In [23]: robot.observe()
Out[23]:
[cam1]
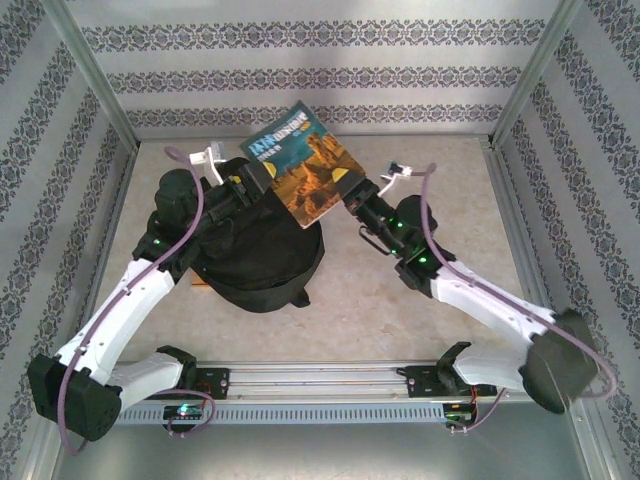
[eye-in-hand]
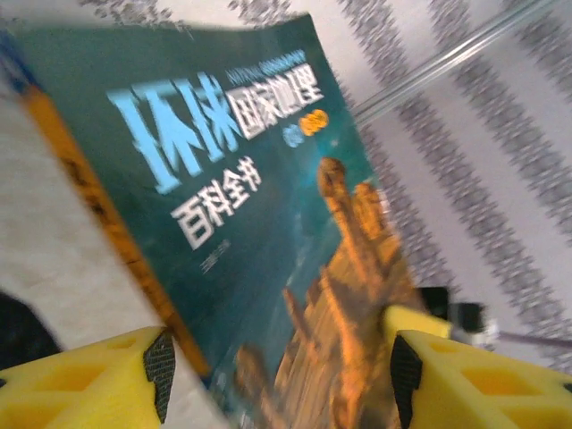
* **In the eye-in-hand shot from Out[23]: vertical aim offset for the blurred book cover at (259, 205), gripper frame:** up by 2.1 centimeters
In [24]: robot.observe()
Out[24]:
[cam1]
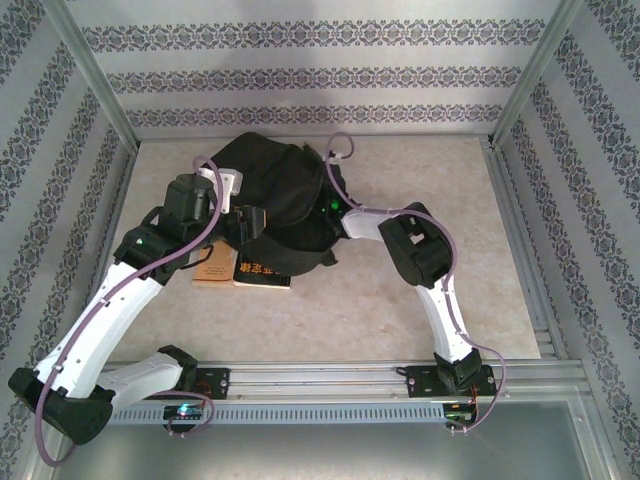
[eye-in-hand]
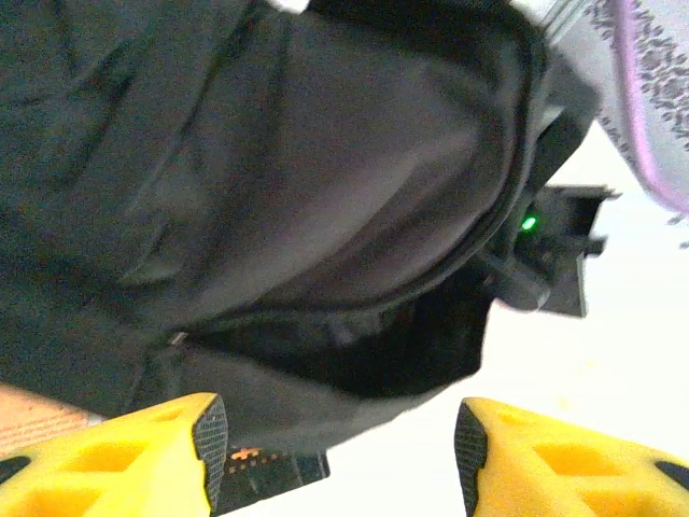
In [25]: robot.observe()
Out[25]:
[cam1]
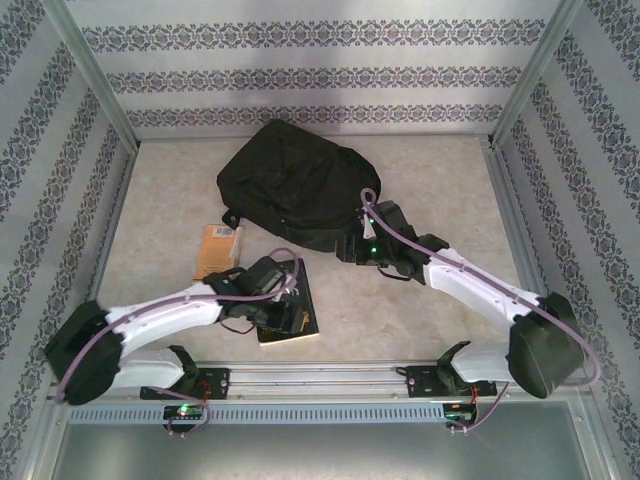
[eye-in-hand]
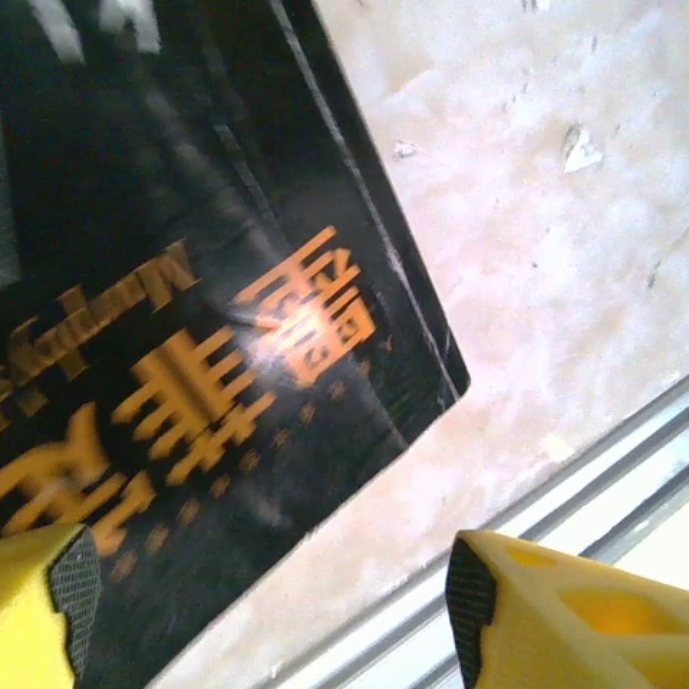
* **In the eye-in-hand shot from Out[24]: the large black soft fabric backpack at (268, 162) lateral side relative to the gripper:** left
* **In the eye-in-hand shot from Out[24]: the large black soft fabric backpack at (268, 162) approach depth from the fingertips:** 10.6 centimeters
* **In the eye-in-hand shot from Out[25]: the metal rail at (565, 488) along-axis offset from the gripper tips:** 8.7 centimeters
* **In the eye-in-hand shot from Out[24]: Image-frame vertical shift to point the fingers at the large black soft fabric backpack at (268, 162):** up
